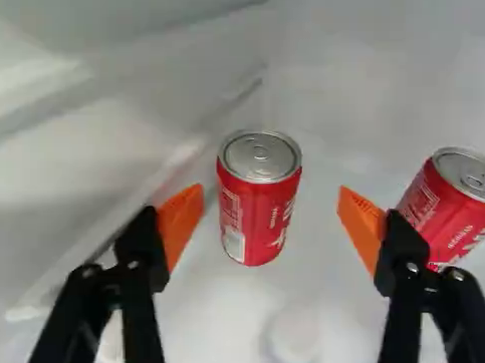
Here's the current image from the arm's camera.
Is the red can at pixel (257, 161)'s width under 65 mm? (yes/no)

Yes.

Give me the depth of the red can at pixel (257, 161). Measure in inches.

Approximately 5.8 in.

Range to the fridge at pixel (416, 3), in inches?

Approximately 9.2 in.

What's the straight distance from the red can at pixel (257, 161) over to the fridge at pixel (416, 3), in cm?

Approximately 23.0 cm.

